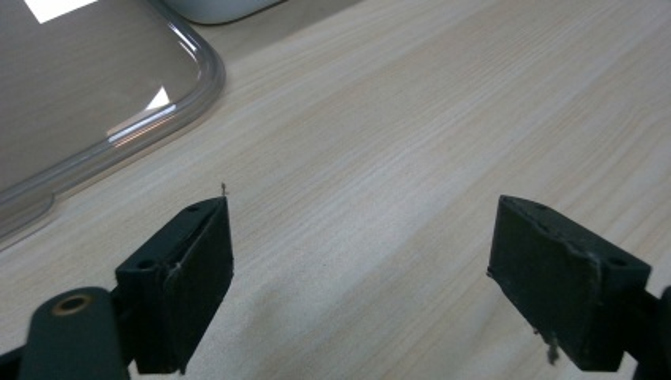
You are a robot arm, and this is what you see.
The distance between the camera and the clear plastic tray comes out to eighteen centimetres.
